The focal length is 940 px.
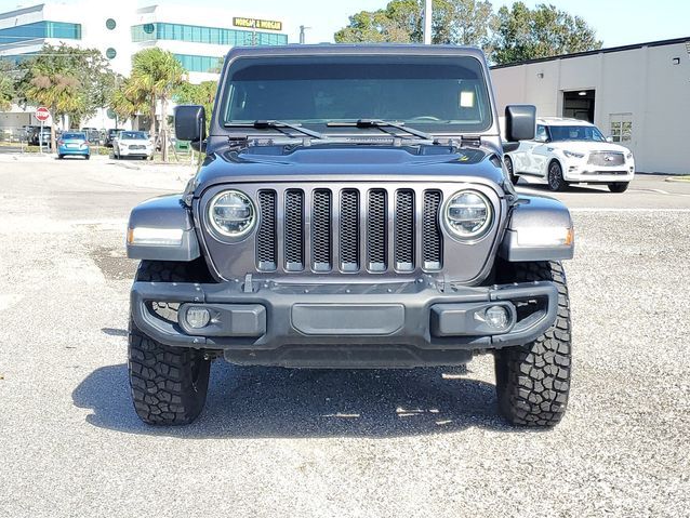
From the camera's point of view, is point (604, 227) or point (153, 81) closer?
point (604, 227)

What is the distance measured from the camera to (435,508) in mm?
3723

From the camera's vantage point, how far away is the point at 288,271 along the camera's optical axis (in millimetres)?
4320

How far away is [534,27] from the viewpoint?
77177 mm

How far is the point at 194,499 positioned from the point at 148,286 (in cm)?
99

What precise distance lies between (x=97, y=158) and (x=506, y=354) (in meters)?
50.1

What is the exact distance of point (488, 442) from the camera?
14.9 feet

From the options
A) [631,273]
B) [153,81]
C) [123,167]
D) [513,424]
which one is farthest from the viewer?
[153,81]

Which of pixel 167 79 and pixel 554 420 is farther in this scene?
pixel 167 79

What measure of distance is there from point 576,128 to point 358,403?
1807cm

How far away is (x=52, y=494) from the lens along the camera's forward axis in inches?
153

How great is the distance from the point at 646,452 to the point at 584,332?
115 inches

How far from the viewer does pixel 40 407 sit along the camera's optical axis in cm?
517

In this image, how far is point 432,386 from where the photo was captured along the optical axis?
5.62 meters

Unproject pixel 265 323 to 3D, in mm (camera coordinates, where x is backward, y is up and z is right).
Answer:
(-4070, -280, -343)

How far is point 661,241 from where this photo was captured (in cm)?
1264

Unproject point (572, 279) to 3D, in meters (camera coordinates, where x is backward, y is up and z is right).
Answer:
(-9.69, -0.21, 2.34)

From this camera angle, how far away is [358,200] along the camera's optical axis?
4.28 metres

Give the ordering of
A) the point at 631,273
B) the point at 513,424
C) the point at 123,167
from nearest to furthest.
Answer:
the point at 513,424 → the point at 631,273 → the point at 123,167

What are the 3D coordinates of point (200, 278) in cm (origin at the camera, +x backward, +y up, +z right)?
(-459, -9, -70)

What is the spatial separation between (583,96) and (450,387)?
41.4 meters

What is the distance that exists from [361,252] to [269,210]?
46 centimetres

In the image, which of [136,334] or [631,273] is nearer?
[136,334]
